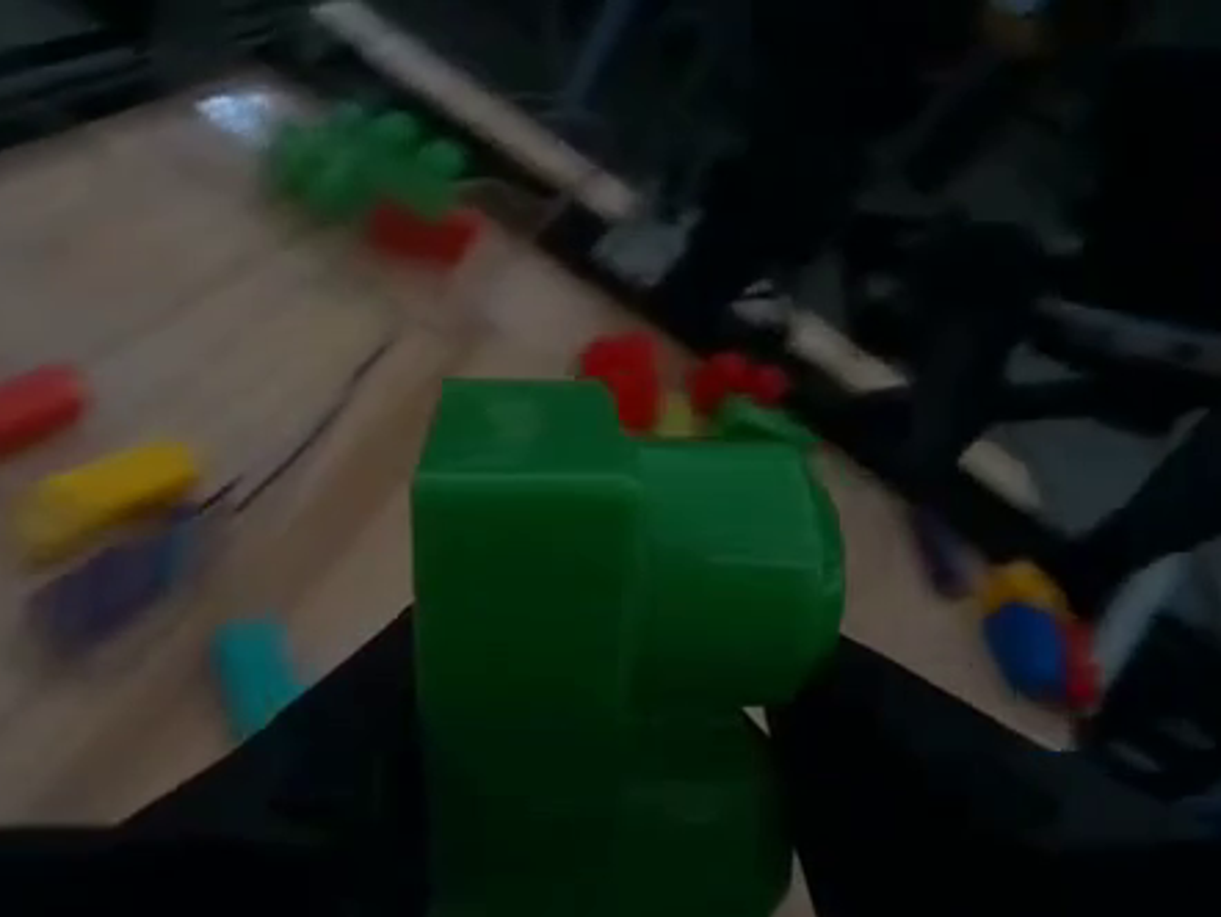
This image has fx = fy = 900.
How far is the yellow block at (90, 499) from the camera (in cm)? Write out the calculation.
Physical size ≈ 7.5 cm
Opposite edges: (17, 534), (192, 453)
Size in pixels = √((192 − 17)² + (534 − 453)²) = 193 px
Depth = focal length × physical size ÷ size in pixels = 900 × 7.5 ÷ 193 = 35.0 cm
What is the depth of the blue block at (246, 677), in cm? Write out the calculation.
Physical size ≈ 2.6 cm
Opposite edges: (222, 684), (291, 666)
Size in pixels = √((291 − 222)² + (684 − 666)²) = 71 px
Depth = focal length × physical size ÷ size in pixels = 900 × 2.6 ÷ 71 = 33.0 cm
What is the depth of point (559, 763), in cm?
8.1
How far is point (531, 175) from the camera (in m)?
0.700
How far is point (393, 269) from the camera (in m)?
0.563
